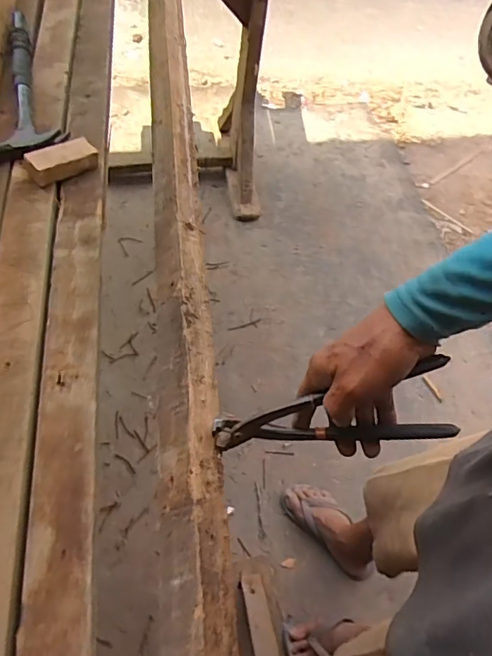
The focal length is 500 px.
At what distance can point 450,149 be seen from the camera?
6.914ft

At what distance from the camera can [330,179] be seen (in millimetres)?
1917

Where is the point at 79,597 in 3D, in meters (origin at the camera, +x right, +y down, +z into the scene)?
(-0.142, 0.229, 0.428)

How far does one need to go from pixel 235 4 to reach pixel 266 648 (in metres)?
1.547

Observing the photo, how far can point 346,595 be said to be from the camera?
111.0cm

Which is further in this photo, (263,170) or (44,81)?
(263,170)

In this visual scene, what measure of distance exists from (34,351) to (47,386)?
4.5 centimetres

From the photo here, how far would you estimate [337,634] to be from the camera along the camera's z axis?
1.037 metres

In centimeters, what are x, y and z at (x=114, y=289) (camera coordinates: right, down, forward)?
(-39.5, -11.8, 151.9)

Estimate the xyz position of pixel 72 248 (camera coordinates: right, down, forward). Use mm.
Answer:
(-217, -99, 628)

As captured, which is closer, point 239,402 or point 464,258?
point 464,258

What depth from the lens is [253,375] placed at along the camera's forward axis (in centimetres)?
141.8

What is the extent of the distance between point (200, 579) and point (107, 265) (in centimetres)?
126.1

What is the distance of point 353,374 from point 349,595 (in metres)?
0.922

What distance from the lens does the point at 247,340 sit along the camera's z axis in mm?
1477

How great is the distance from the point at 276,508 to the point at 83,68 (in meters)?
1.008

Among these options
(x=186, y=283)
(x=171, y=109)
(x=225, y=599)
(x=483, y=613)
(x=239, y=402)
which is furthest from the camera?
(x=239, y=402)

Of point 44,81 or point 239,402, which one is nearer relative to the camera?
point 44,81

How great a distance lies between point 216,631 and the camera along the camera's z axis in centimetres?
39.7

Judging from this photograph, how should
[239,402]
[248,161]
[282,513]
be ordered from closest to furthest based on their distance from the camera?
[282,513] → [239,402] → [248,161]

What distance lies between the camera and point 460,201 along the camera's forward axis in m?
1.946

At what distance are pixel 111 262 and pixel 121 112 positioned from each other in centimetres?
83.0

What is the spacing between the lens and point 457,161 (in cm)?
206.0
